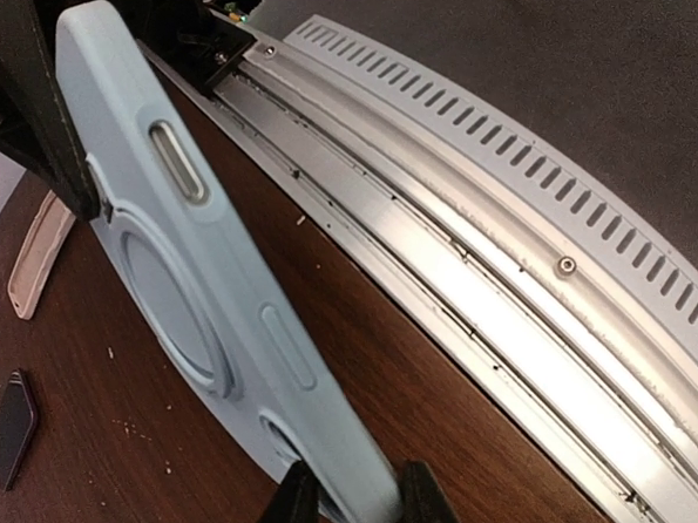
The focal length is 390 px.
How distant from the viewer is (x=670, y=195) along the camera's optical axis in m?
0.171

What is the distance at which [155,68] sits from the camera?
14.34 inches

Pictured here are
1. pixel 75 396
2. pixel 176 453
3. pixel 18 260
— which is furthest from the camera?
pixel 18 260

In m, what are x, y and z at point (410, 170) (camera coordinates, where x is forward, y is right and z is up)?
(0.227, 0.036, 0.054)

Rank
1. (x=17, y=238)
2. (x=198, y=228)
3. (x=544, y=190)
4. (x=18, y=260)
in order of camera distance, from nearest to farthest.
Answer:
(x=198, y=228) < (x=544, y=190) < (x=18, y=260) < (x=17, y=238)

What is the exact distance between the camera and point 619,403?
156 mm

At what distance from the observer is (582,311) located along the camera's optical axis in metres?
0.175

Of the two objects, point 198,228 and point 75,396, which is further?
point 75,396

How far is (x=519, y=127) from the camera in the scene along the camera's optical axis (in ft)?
0.698

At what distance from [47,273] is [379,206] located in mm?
335

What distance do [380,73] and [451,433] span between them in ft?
0.761

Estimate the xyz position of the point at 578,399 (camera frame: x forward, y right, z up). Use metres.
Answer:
(0.164, 0.113, -0.067)

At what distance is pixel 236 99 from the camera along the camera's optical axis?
0.972ft

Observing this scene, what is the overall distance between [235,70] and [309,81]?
84mm

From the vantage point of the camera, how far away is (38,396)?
0.936 feet

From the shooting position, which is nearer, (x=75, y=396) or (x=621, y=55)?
(x=621, y=55)

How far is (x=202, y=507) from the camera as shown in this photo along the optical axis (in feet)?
0.679

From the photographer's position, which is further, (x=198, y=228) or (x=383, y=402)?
(x=383, y=402)

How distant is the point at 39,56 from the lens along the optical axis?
77mm

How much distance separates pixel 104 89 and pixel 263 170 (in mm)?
204

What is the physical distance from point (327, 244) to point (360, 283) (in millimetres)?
32

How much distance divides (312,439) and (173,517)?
223mm

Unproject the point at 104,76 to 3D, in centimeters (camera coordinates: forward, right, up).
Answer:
(6.3, -4.9, 3.7)
